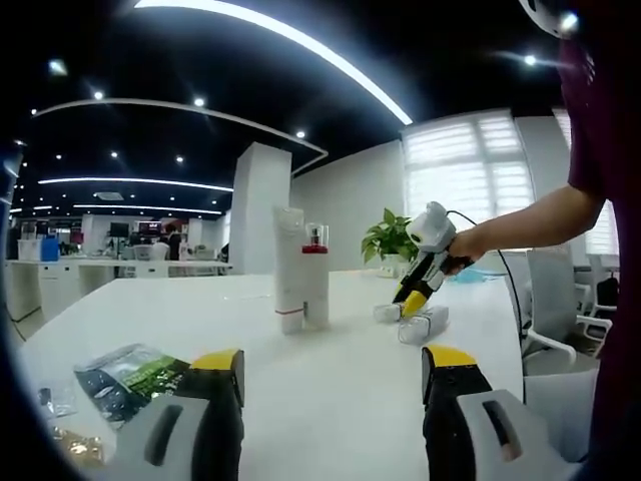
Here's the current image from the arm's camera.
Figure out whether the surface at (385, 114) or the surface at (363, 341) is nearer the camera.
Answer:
The surface at (363, 341)
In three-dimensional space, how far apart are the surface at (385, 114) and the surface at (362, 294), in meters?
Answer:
Roughly 2.79 m
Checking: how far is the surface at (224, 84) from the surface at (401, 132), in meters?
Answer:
Roughly 2.48 m
